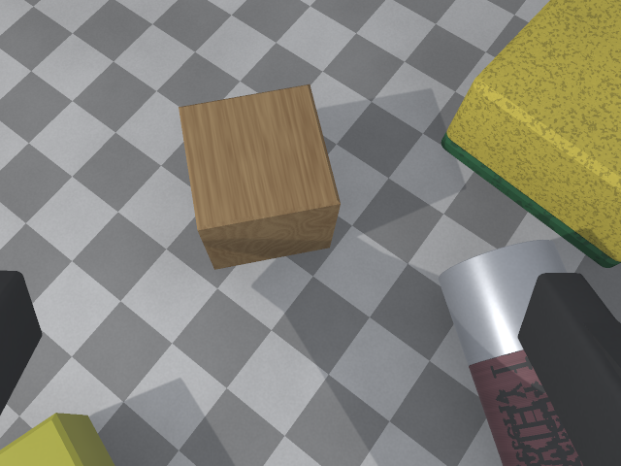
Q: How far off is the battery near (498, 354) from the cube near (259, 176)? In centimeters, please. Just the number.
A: 7.7
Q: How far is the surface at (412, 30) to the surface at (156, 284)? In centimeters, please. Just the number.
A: 13.5
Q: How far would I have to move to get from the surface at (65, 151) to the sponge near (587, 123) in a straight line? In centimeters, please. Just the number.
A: 16.6
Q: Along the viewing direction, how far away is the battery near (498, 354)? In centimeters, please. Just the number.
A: 14.0
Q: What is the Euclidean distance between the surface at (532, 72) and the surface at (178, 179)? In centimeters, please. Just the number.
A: 11.5
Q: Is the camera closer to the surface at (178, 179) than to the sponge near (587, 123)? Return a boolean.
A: false
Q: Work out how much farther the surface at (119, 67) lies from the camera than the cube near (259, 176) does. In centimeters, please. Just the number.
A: 5.5
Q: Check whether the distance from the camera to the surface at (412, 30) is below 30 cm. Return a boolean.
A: true
